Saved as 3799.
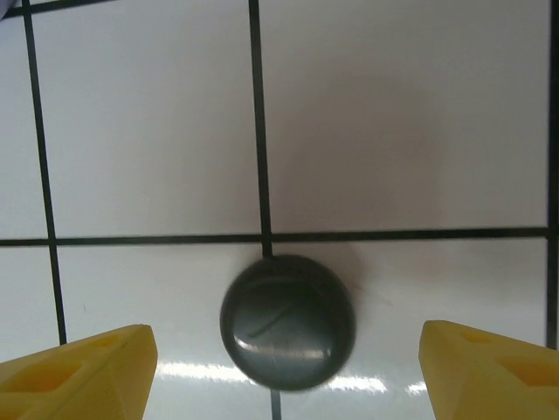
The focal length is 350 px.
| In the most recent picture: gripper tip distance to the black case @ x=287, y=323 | 1 inch |
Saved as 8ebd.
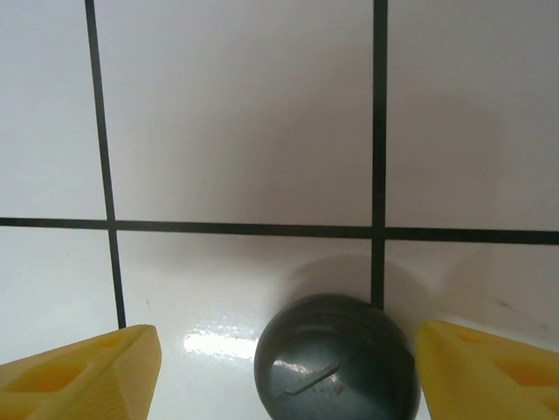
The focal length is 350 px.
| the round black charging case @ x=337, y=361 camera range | 4 inches |
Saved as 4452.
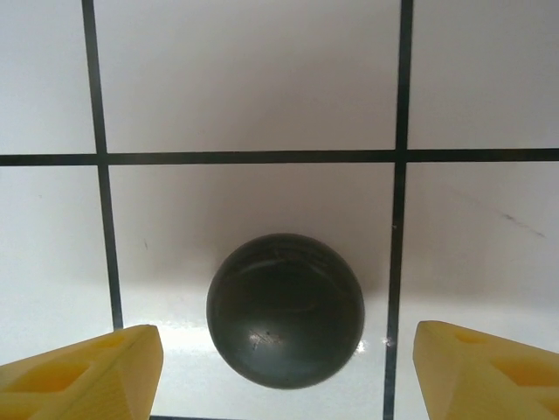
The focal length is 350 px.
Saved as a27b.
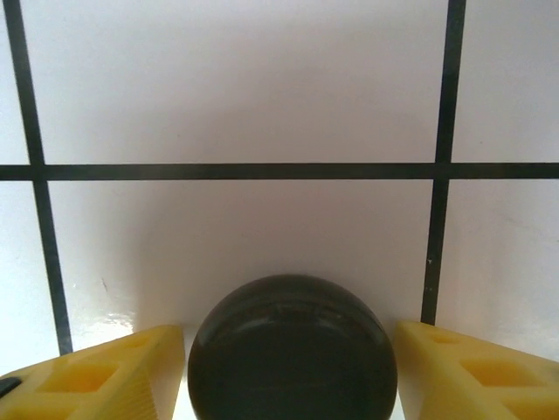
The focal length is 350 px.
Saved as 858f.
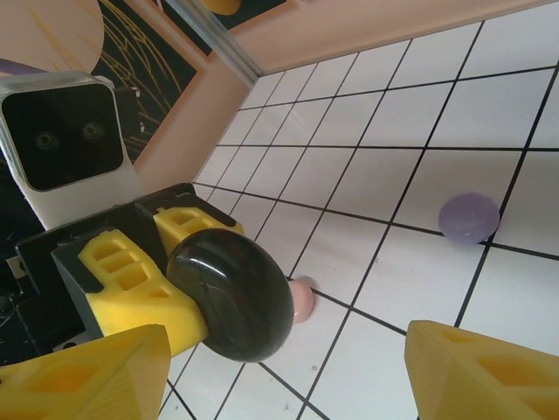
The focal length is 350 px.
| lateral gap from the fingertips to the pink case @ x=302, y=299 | 1 inch right |
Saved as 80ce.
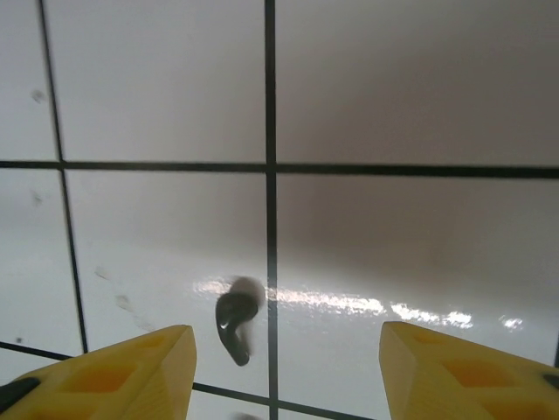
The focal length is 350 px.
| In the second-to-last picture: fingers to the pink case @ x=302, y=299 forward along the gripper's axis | 9 inches |
